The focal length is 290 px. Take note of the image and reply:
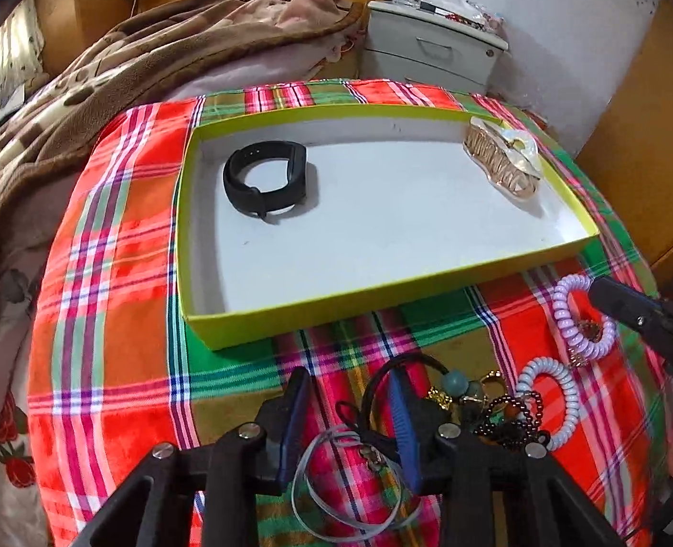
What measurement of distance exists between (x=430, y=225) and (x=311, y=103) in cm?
17.3

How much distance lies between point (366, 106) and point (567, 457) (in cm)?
27.6

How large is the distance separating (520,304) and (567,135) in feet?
4.595

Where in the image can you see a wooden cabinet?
[663,162]

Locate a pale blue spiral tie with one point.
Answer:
[555, 396]

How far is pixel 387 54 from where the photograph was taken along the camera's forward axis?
0.684 metres

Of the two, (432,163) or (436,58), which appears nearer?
(432,163)

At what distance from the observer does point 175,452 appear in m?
0.063

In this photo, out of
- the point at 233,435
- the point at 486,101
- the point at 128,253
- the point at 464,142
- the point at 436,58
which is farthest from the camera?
the point at 436,58

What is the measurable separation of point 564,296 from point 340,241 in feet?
0.420

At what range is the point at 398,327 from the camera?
14.0 cm

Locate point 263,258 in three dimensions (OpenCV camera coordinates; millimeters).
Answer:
(-39, -8, 153)

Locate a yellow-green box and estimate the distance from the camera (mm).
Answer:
[371, 300], 126 mm

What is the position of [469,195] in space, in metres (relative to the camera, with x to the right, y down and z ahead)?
(0.099, -0.061, 0.201)

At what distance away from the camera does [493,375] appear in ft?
0.423

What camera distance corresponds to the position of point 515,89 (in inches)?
32.67

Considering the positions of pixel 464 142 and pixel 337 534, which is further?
pixel 464 142

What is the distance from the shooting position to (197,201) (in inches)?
6.32

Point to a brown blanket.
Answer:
[113,66]

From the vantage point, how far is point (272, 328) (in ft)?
0.397

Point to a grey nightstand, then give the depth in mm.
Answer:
[433, 52], 632 mm

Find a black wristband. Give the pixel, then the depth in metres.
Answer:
(264, 178), 0.187 metres

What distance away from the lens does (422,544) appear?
85 mm
